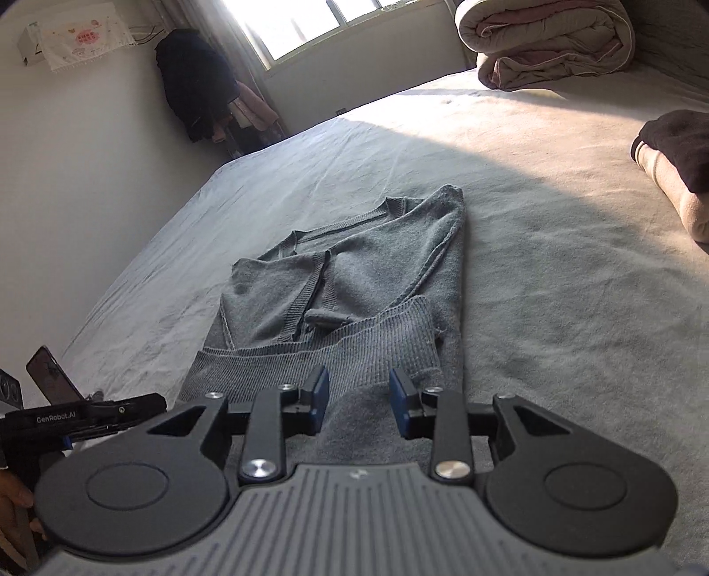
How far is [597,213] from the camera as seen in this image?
245mm

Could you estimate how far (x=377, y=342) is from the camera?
0.756 feet

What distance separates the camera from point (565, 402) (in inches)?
6.11

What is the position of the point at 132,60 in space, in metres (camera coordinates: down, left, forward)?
(-1.733, 1.680, 1.519)

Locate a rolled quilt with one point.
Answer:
(545, 40)

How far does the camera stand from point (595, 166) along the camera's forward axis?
0.952 ft

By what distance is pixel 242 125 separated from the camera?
2.209 meters

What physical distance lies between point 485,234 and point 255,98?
2506mm

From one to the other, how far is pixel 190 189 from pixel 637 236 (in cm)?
255.7

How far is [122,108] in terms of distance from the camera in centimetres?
153.7

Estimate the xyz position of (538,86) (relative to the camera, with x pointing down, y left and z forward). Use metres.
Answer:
(-0.495, -0.428, 0.580)

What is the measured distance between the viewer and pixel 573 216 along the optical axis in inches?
10.13

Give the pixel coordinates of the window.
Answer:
[323, 22]

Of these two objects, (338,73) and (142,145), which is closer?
(142,145)

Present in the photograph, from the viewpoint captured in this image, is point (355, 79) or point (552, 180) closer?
point (552, 180)

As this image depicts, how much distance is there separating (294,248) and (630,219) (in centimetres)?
41.6

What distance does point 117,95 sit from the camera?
4.799ft

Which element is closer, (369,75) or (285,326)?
(285,326)

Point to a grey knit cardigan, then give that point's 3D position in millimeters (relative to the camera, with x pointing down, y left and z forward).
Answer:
(354, 283), at (-10, 4, 313)

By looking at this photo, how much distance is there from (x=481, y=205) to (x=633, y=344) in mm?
228
